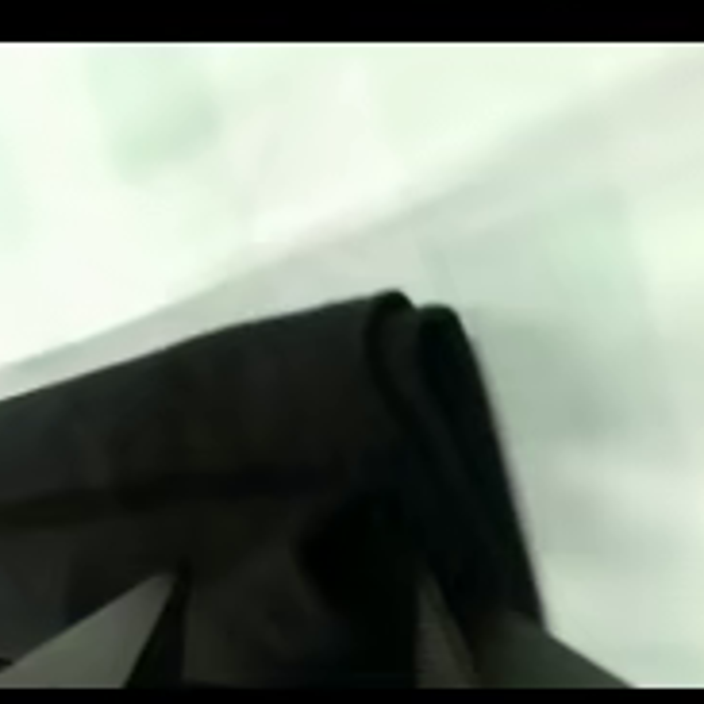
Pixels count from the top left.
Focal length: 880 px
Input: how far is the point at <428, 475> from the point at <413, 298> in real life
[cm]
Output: 3.9 centimeters
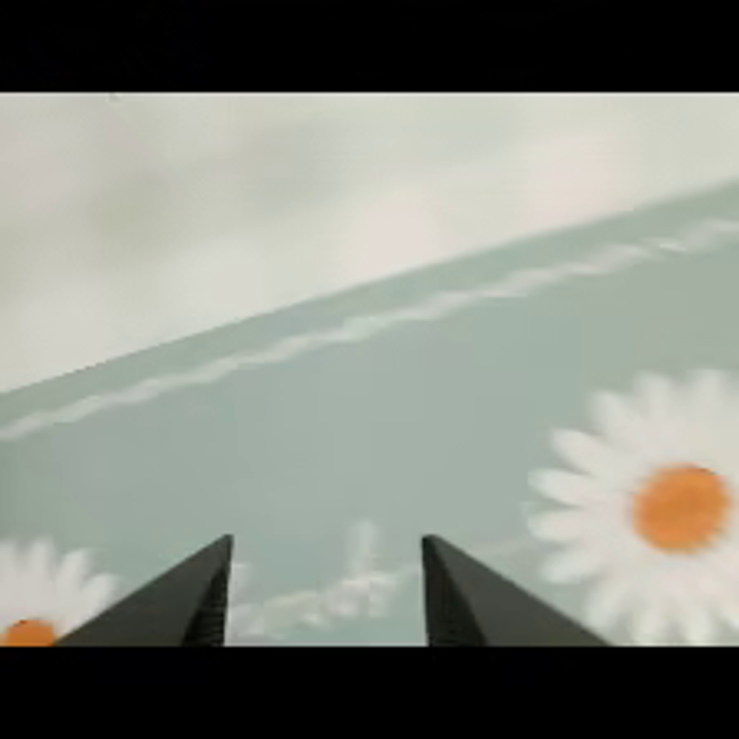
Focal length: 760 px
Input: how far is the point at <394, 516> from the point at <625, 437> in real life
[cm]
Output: 10.9 centimeters
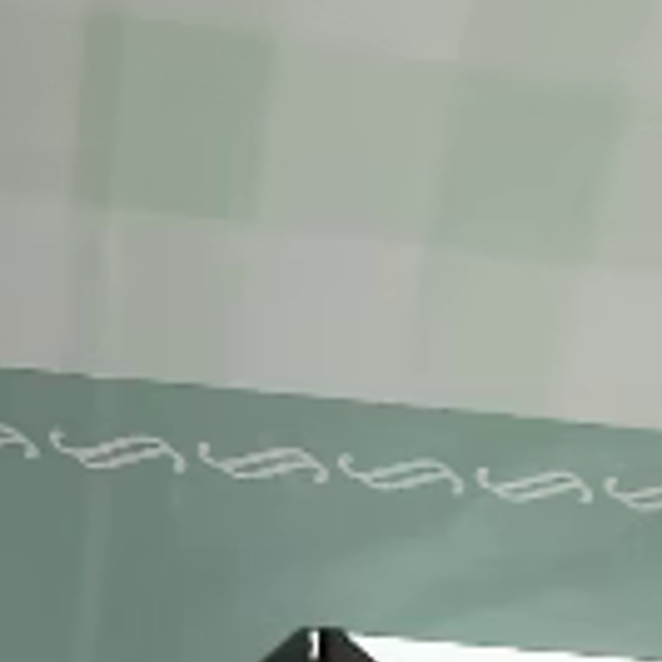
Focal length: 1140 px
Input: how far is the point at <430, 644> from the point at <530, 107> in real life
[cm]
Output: 15.5 centimeters
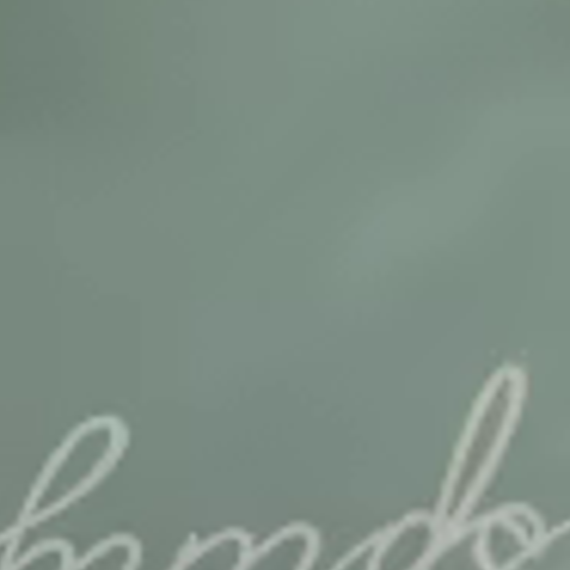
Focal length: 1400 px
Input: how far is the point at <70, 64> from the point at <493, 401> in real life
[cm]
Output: 9.2 centimeters
